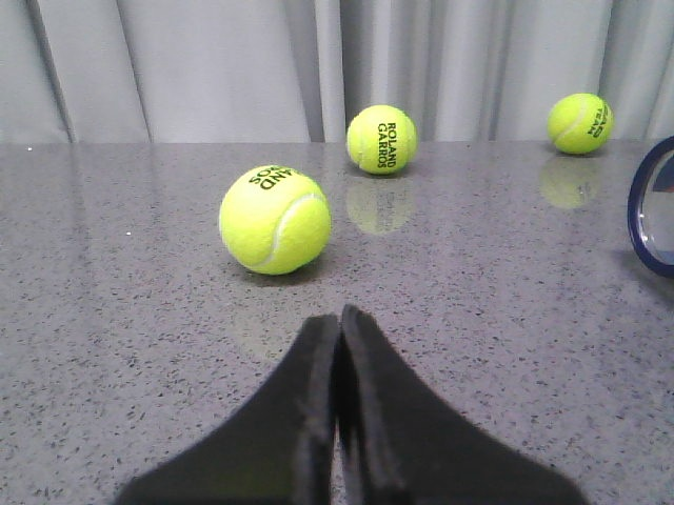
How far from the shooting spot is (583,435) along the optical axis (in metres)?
0.203

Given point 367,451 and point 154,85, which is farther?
point 154,85

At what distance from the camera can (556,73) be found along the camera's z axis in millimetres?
620

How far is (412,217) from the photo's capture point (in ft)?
1.355

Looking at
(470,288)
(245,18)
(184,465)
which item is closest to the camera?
(184,465)

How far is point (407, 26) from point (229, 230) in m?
0.402

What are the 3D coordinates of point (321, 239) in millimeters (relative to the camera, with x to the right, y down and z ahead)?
(-10, 6, 312)

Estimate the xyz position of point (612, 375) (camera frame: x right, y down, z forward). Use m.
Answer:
(0.124, 0.066, 0.235)

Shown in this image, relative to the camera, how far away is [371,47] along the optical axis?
602 mm

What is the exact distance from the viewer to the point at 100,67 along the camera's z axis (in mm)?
592

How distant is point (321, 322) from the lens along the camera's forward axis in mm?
114

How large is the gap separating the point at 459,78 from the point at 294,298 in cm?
41.9

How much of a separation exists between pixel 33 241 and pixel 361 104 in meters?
0.396

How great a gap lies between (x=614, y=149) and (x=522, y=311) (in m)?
0.396

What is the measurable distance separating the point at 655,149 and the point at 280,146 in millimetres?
413

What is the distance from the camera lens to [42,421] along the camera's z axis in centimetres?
21.2

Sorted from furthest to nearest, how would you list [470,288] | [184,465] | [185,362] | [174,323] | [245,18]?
1. [245,18]
2. [470,288]
3. [174,323]
4. [185,362]
5. [184,465]

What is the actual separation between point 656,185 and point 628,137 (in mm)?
402

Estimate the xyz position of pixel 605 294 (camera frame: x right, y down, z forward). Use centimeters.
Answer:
(15.5, 3.8, 30.1)

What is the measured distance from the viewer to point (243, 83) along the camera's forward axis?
610 mm

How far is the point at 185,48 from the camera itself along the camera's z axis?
59.4 cm

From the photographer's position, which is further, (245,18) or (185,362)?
(245,18)
